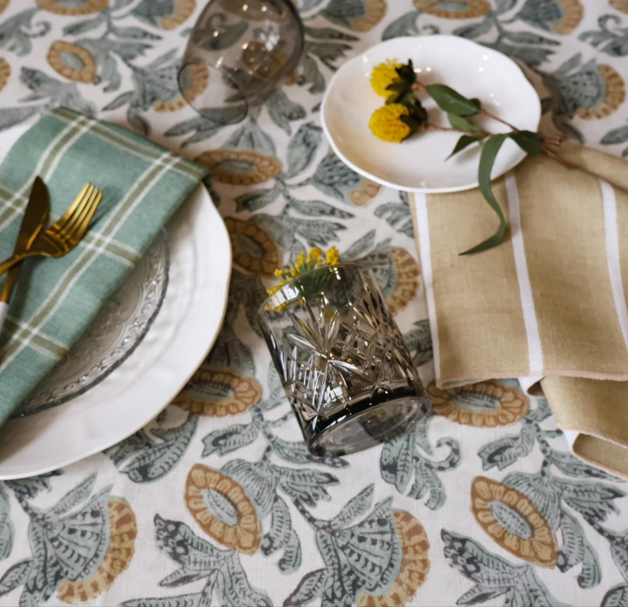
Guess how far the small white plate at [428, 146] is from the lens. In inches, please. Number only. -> 25.5
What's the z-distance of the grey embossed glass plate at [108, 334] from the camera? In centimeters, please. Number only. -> 58.7
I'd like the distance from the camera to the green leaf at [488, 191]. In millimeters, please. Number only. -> 590
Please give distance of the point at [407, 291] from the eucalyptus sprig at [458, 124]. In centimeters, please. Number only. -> 13.4
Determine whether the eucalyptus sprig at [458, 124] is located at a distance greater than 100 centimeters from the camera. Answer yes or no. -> No.
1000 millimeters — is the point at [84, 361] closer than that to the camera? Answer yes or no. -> Yes.
